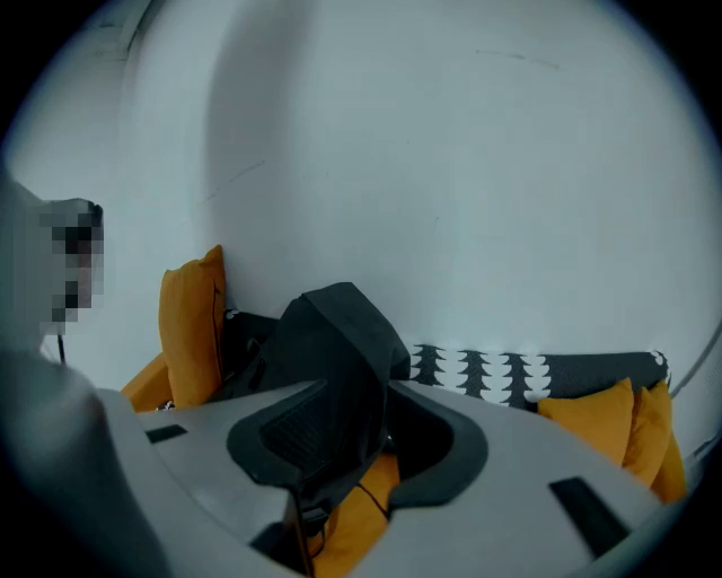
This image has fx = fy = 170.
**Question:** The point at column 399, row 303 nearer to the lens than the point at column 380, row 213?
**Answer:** no

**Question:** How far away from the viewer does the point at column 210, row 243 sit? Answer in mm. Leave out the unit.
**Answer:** 329

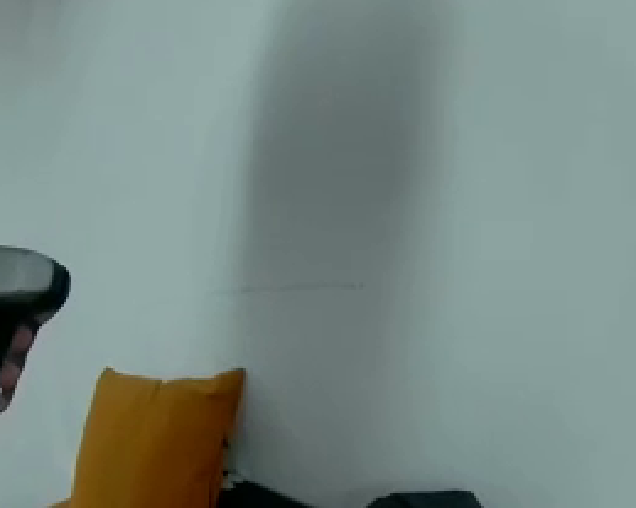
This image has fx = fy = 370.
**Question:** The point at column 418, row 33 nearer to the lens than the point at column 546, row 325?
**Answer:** no

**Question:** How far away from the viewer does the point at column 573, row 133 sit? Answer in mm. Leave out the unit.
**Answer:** 244

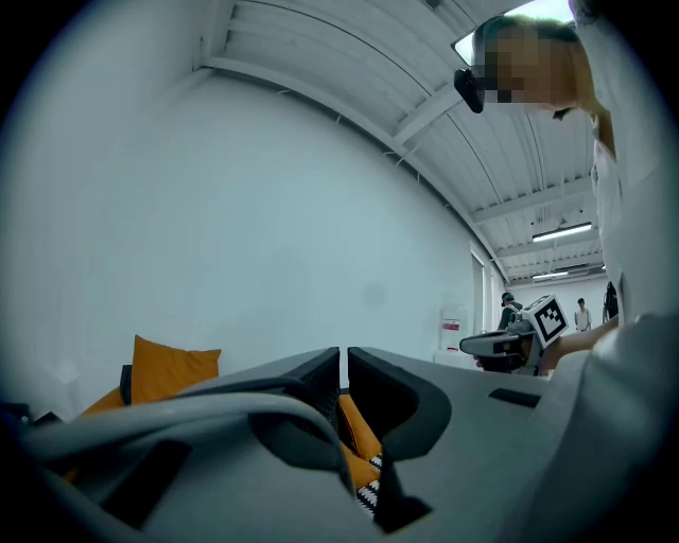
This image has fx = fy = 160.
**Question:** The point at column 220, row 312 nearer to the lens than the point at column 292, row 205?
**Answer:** yes

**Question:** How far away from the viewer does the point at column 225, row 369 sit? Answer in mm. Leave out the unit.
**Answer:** 561

